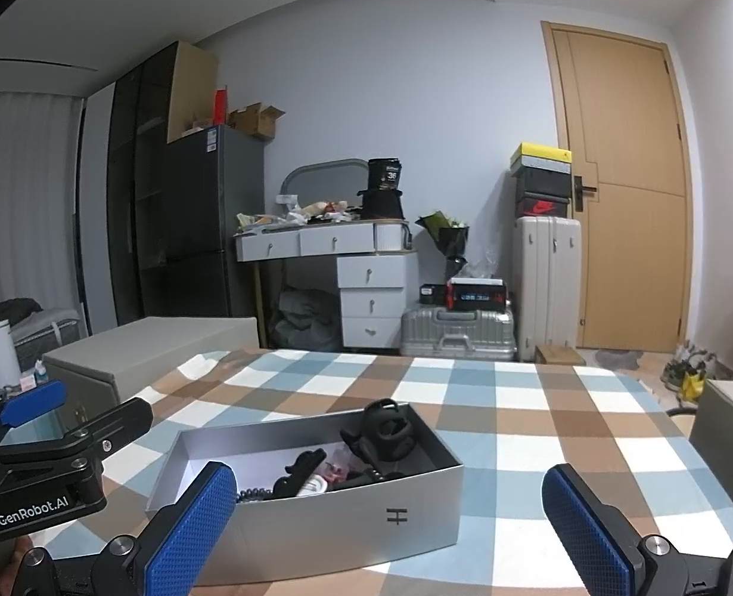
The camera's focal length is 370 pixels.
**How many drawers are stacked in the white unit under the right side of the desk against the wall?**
There are three drawers stacked in that unit.

**How far is the silver cardboard box at (x=345, y=526) located from the grey drawer box at (x=143, y=350)?**
About 0.54 m

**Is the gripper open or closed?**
The gripper is open, with its two blue-padded fingers spread apart.

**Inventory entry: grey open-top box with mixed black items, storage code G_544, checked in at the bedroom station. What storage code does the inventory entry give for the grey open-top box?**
The storage code given is G_544.

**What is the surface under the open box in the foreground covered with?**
It is covered with a checked cloth in blue, brown and white.

